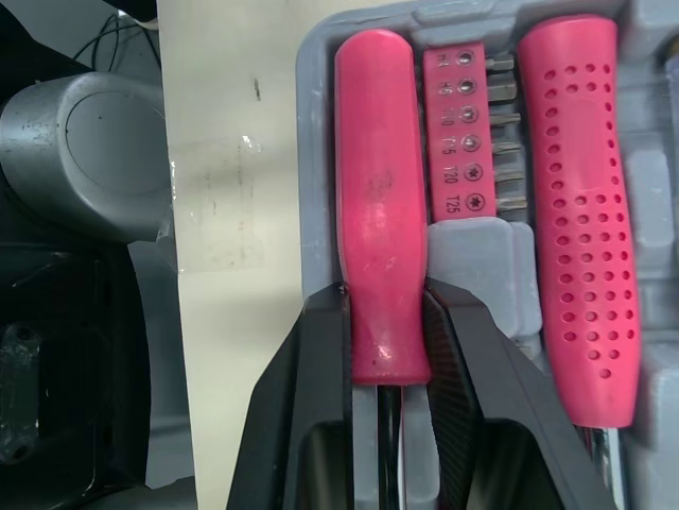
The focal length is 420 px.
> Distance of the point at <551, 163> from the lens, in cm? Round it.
10 centimeters.
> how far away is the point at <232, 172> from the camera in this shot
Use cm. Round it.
14 centimeters.
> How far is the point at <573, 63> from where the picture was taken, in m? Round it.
0.10 meters.
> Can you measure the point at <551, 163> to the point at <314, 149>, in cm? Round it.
6 centimeters.
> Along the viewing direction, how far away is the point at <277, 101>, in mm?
134 millimeters.
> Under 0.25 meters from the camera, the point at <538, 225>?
Yes.
